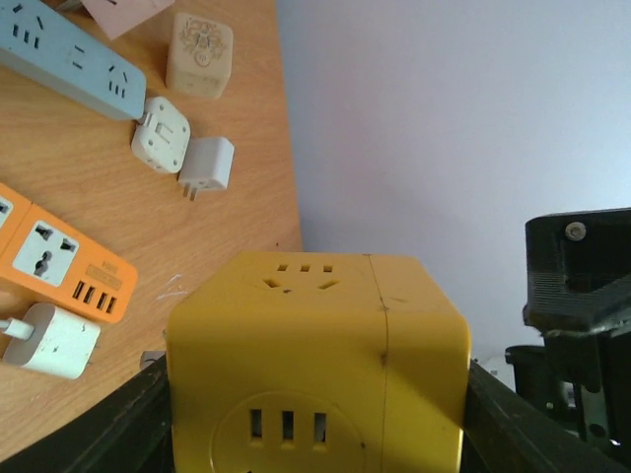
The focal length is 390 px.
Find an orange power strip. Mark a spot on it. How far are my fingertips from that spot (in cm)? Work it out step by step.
Where the fingertips would meet: at (315, 370), depth ~ 9.5 cm
Orange power strip: at (51, 263), depth ~ 25.0 cm
Forward = object depth - fingertip depth = 25.0 - 9.5 = 15.5 cm
Right of the fingertips ~ -17.1 cm
Down from the fingertips ~ -1.4 cm
Total distance = sqrt(forward**2 + right**2 + down**2) = sqrt(15.5**2 + (-17.1)**2 + (-1.4)**2) = 23.1 cm
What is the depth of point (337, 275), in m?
0.10
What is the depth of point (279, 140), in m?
0.66
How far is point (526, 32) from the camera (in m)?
0.59
